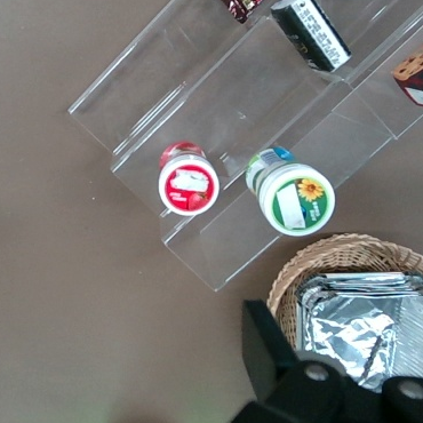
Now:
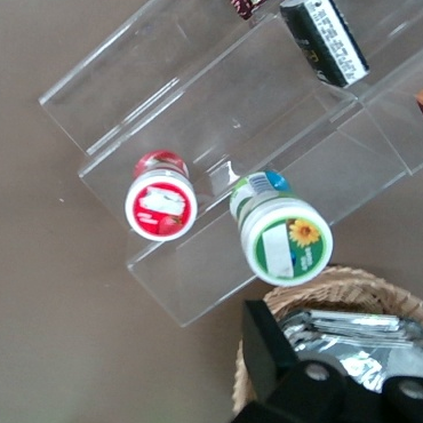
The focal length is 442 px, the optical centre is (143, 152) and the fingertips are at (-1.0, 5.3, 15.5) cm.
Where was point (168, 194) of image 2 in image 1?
[194, 174]
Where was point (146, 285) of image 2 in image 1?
[181, 258]
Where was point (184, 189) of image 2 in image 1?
[207, 168]
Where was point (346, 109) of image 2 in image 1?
[335, 89]
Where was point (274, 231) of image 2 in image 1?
[286, 190]
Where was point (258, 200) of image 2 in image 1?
[270, 169]
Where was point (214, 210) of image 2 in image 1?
[232, 187]
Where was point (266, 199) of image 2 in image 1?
[276, 167]
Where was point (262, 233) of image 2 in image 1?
[276, 193]
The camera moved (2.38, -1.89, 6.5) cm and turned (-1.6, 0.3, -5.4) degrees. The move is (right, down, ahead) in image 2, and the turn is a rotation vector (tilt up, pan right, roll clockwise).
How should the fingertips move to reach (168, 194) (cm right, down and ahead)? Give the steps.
In image 1: (194, 174)
Lens distortion: small
With the camera's turn undone = (194, 174) rotated by (1.6, -0.3, 5.4) degrees = (190, 166)
Disparity in y = 166 − 194 = -28 px
Pixels from centre = 166 − 152 = 14 px
Depth = (focal length × move down − pixels from centre × move ahead) / disparity = (442 × (-1.89) − 14 × 6.5) / (-28) = (-835.38 − 91) / (-28) = -926.38 / (-28) = 33.1 cm
Right of the camera = (x − centre x) × depth / focal length = (168 − 143) × 33.1 / 442 = 1.9 cm
Down from the camera = (y − centre y) × depth / focal length = (194 − 152) × 33.1 / 442 = 3.1 cm
Offset = (right, down, depth) − fingertips = (1.9, 3.1, 33.1) − (-1.0, 5.3, 15.5) = (2.9, -2.2, 17.6) cm
Between the fingers? no
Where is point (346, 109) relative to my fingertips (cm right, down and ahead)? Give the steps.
In image 1: (335, 89)
Lens distortion: small
With the camera's turn undone = (335, 89) rotated by (1.6, -0.3, 5.4) degrees = (339, 95)
Disparity in y = 95 − 109 = -14 px
Pixels from centre = 95 − 152 = -57 px
Depth = (focal length × move down − pixels from centre × move ahead) / disparity = (442 × (-1.89) − (-57) × 6.5) / (-14) = (-835.38 − (-370.5)) / (-14) = -464.88 / (-14) = 33.2 cm
Right of the camera ≈ 15.4 cm
Down from the camera ≈ -3.3 cm
Offset = (right, down, depth) − fingertips = (15.4, -3.3, 33.2) − (-1.0, 5.3, 15.5) = (16.4, -8.6, 17.7) cm
Between the fingers? no
